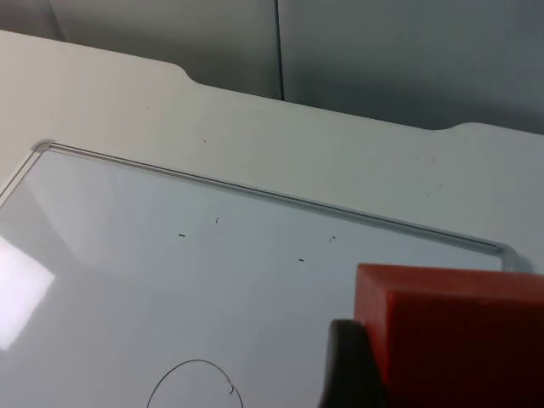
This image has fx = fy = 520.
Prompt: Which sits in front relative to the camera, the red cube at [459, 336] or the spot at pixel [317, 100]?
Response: the red cube at [459, 336]

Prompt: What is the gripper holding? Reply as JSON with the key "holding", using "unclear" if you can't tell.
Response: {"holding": "unclear"}

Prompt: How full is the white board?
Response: Mostly blank, with a few marks

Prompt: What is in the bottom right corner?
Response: It is a red, block-shaped object.

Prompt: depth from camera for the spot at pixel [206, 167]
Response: 65.1 centimetres

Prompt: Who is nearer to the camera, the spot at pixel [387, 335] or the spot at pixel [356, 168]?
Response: the spot at pixel [387, 335]

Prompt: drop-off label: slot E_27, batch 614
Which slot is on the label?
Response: The slot on the label is E_27.

